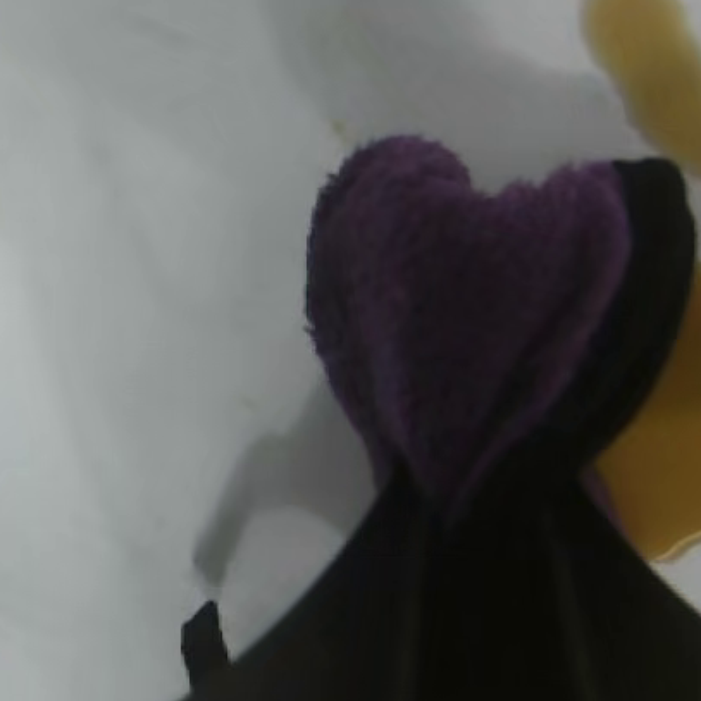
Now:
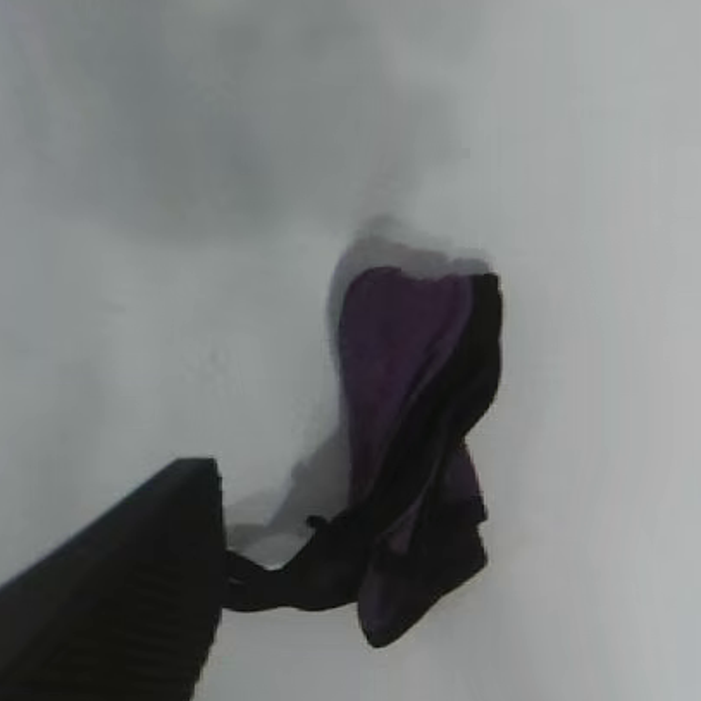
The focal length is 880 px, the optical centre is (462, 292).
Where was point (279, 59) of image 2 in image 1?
out of view
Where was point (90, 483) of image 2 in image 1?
[175, 358]
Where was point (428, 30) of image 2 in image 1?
out of view
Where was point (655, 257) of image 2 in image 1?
out of view
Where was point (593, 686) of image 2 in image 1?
out of view
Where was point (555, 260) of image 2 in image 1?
out of view
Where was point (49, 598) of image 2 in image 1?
on the gripper
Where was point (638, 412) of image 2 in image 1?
out of view
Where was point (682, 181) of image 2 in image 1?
out of view
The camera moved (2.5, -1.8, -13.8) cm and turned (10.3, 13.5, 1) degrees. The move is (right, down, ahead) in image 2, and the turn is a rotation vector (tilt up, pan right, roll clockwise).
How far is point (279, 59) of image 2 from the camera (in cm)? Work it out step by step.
Match in image 1: out of view, so can't triangulate
Depth ≈ 28.0 cm
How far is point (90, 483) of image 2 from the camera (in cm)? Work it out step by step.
Match in image 1: (175, 358)
Lens distortion: small
With the camera's turn undone = (175, 358) rotated by (-10.3, -13.5, -1) degrees = (-91, 547)
Parallax in x = -91 − 90 = -181 px
Pixels from centre = -91 − 462 = -553 px
Depth = (focal length × move right − pixels from centre × move ahead) / parallax = (880 × 2.5 − (-553) × (-13.8)) / (-181) = (2200 − 7631.4) / (-181) = -5431.4 / (-181) = 30.0 cm
